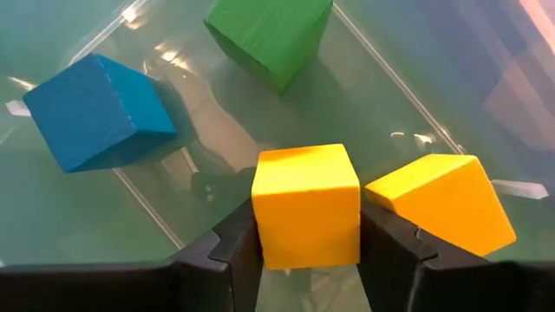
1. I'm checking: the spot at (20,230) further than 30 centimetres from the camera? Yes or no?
no
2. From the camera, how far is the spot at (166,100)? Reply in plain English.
The distance from the camera to the spot at (166,100) comes out to 12 centimetres.
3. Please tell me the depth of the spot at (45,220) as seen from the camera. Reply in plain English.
Along the camera's viewing axis, the spot at (45,220) is 13 centimetres out.
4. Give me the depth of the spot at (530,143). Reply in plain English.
The spot at (530,143) has a depth from the camera of 11 centimetres.
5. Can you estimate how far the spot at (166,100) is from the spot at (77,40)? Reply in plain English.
The straight-line distance between the spot at (77,40) and the spot at (166,100) is 5 centimetres.
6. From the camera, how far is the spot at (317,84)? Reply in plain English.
Along the camera's viewing axis, the spot at (317,84) is 12 centimetres out.
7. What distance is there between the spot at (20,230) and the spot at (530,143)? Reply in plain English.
The spot at (20,230) and the spot at (530,143) sit about 22 centimetres from each other.
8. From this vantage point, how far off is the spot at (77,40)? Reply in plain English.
In this image, the depth of the spot at (77,40) is roughly 12 centimetres.
